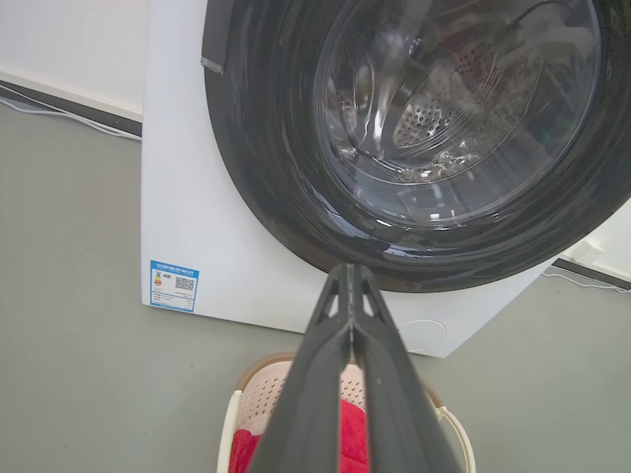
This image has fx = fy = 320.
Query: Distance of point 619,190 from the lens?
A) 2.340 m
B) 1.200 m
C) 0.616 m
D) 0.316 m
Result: D) 0.316 m
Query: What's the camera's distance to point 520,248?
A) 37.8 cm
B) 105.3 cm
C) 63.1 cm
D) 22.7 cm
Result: A) 37.8 cm
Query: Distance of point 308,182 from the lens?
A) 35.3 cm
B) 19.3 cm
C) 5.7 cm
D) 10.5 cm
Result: A) 35.3 cm
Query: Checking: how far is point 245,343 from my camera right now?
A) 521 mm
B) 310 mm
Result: A) 521 mm
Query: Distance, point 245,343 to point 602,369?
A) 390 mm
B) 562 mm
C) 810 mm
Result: C) 810 mm
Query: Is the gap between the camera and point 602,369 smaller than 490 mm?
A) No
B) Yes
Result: A) No
